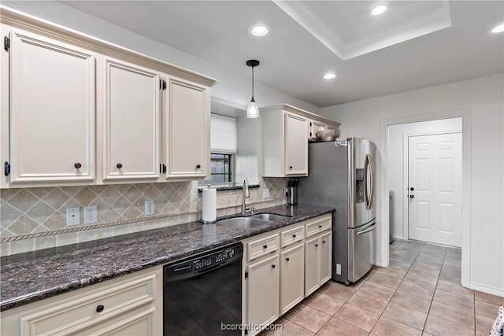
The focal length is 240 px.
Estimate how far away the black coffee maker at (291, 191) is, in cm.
345.1
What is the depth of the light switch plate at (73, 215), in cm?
162.1
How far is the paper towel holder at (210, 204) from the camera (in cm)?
228.3
